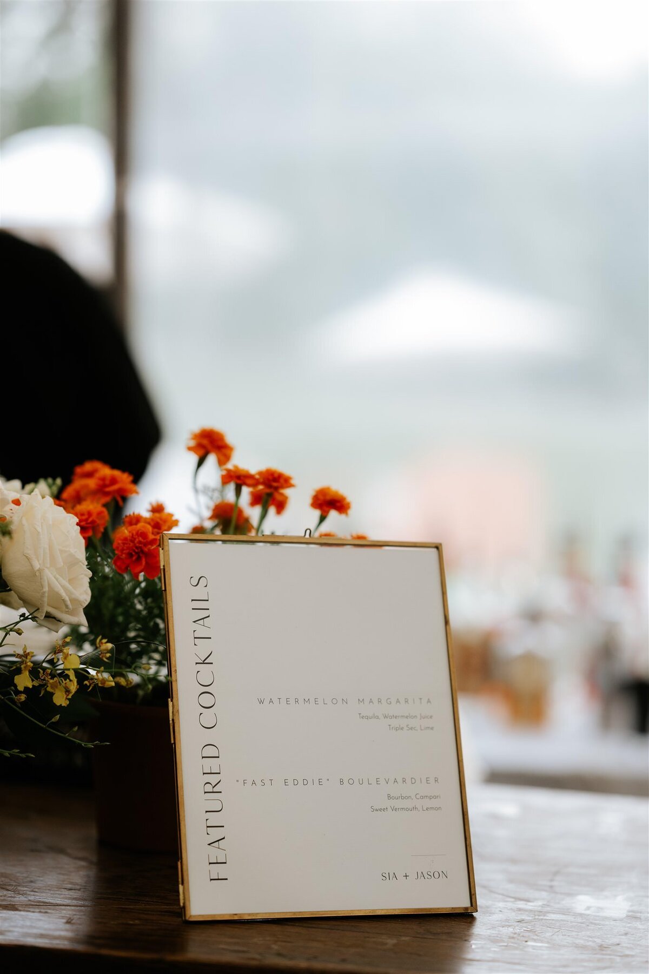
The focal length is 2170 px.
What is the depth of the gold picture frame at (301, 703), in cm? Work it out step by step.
Opposite edges: (309, 537), (309, 918)
Real size ≈ 24.7 cm
Size in pixels = 918 - 537 = 381 px
Depth = focal length · real size / size in pixels = 2170 · 24.7 / 381 = 140.7 cm
